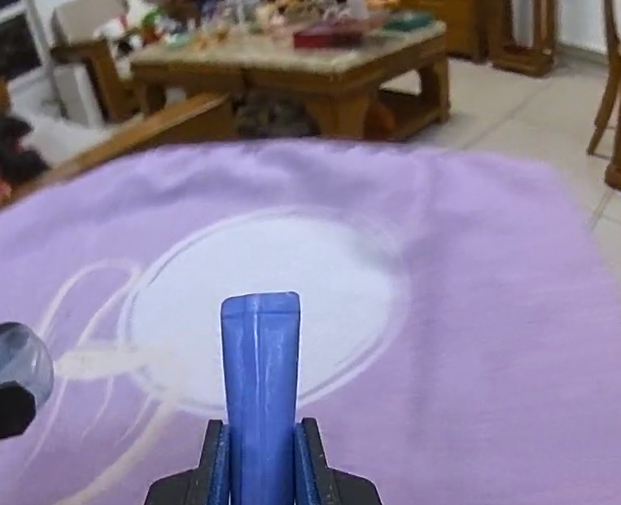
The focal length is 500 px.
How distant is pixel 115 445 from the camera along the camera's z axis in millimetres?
213

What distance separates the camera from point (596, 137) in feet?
6.082

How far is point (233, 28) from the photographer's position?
2291mm

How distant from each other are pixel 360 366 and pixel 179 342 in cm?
10.1

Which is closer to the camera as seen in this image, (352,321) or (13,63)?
(352,321)

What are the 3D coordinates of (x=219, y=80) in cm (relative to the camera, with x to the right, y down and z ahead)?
(-35.3, -71.0, 195.9)

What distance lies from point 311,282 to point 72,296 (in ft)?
0.538

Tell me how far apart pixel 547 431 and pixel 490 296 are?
8.2 cm

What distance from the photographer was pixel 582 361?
194 mm

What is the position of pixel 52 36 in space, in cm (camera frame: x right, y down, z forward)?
(-177.4, -162.1, 305.0)

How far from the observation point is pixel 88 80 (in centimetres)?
283.0

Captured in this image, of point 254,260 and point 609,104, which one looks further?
point 609,104

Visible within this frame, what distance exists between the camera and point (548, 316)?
21.9cm

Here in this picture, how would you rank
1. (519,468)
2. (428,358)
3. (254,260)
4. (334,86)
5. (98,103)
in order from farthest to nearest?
(98,103) → (334,86) → (254,260) → (428,358) → (519,468)

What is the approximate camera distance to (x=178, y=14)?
3163mm

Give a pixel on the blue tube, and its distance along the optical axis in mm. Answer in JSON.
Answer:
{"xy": [261, 394], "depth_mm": 132}

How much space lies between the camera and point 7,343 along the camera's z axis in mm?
165

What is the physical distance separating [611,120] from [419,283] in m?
2.306
